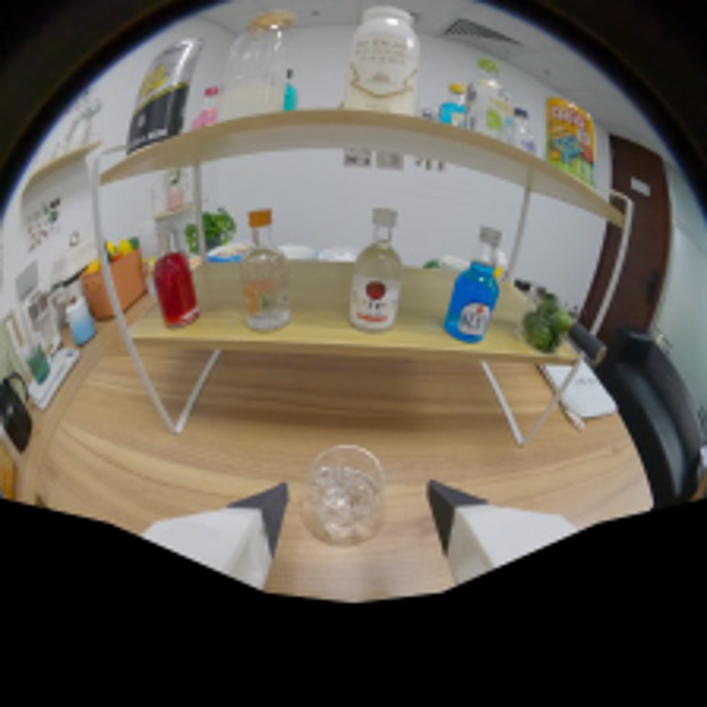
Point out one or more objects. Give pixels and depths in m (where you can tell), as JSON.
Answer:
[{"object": "red label", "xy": [377, 291], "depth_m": 0.204}, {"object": "clear glass cup", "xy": [345, 490]}, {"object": "orange cap", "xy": [260, 219], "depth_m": 0.173}, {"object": "blue bottle", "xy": [471, 295], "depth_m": 0.204}, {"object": "red bottle", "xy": [175, 285], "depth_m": 0.197}, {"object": "black chair", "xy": [654, 402]}]

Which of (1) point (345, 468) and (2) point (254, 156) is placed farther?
(2) point (254, 156)

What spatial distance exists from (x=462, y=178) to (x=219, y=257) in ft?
6.089

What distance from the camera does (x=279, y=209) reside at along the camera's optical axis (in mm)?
1753

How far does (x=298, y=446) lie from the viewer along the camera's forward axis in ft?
1.042

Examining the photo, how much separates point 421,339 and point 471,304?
0.052 metres

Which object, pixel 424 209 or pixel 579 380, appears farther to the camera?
pixel 424 209

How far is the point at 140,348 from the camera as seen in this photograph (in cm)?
43.6

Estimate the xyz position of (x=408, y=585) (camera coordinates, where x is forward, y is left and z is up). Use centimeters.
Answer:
(19.0, -5.3, -22.1)

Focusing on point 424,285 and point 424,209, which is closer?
point 424,285

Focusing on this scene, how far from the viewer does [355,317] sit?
225 mm

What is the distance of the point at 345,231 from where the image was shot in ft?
6.164

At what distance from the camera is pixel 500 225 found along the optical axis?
1.795 metres

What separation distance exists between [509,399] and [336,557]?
0.354m

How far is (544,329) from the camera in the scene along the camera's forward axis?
0.705 feet

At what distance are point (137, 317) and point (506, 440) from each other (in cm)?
81.2

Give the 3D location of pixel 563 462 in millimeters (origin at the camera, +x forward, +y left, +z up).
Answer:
(296, -313, -160)

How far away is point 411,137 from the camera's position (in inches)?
5.60
